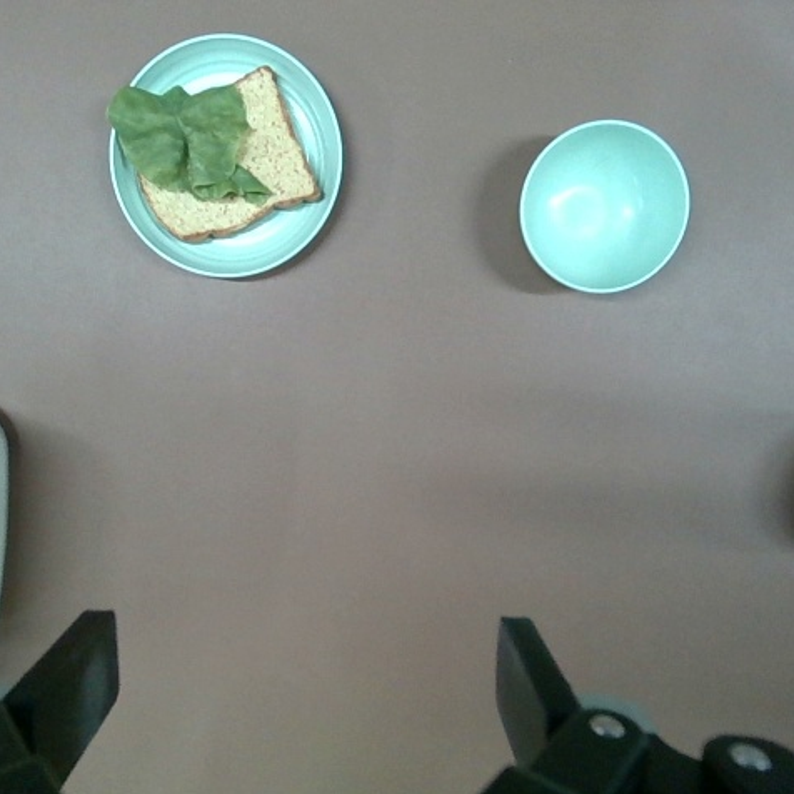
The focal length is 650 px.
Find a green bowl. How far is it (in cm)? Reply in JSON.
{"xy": [604, 192], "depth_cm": 55.8}
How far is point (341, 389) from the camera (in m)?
0.597
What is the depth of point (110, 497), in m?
0.618
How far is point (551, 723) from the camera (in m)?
0.113
